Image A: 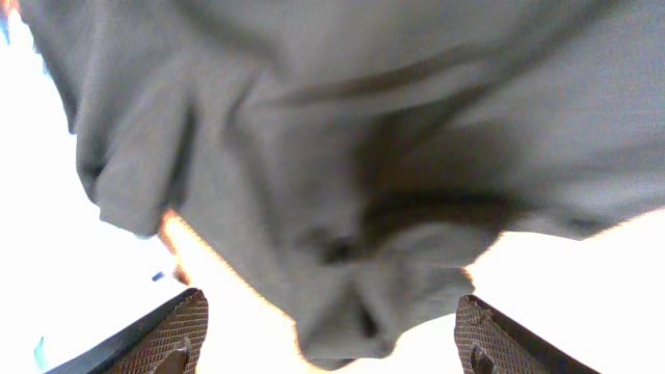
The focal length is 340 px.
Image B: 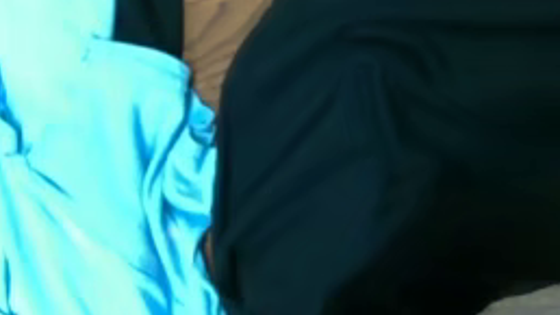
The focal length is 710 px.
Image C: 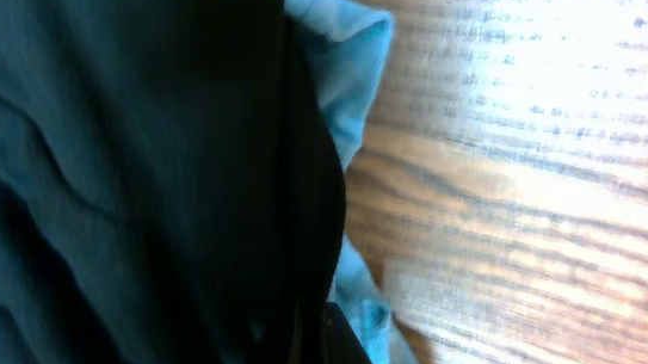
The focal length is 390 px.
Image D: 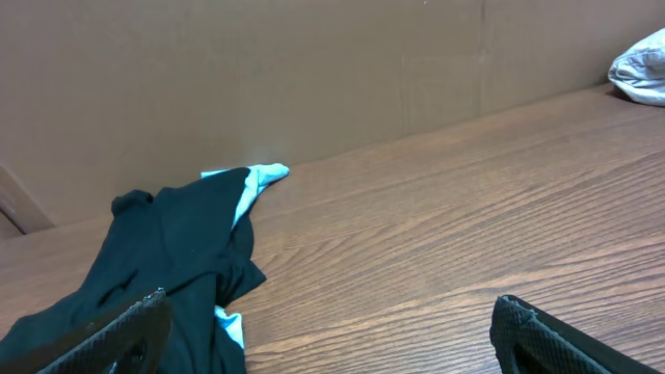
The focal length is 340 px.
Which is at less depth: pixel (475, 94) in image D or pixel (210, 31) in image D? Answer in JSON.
{"result": "pixel (210, 31) in image D"}

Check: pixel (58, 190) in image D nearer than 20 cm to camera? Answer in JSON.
{"result": false}

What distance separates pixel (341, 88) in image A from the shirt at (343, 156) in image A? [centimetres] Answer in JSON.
{"result_cm": 3.7}

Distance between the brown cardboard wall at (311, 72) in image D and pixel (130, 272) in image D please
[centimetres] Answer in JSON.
{"result_cm": 37.8}

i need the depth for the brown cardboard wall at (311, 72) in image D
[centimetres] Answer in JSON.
{"result_cm": 54.0}

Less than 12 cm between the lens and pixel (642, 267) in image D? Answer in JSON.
{"result": false}

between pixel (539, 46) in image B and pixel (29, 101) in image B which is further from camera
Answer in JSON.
{"result": "pixel (29, 101) in image B"}

